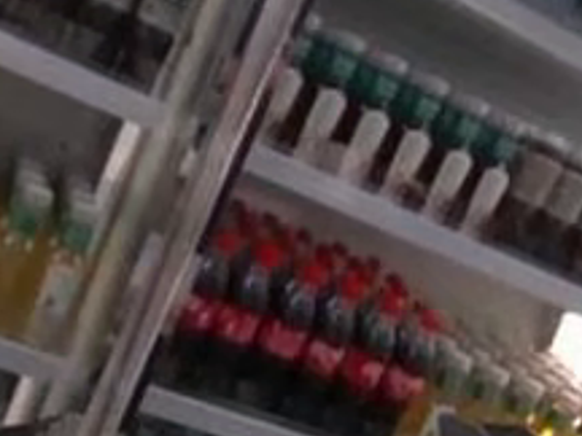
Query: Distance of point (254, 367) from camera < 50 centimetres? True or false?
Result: False.
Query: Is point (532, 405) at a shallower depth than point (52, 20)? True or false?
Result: False.
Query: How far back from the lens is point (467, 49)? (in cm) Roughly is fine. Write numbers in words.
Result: One hundred sixty-four centimetres.
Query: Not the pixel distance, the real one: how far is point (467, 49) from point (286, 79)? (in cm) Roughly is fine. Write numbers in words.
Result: Fifty-four centimetres.
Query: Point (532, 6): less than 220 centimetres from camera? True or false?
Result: True.
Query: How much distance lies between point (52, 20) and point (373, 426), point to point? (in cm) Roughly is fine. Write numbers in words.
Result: Seventy-six centimetres.
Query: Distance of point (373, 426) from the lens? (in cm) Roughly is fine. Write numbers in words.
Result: One hundred thirty-seven centimetres.
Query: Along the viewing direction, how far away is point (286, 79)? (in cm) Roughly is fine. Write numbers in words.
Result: One hundred twenty-three centimetres.
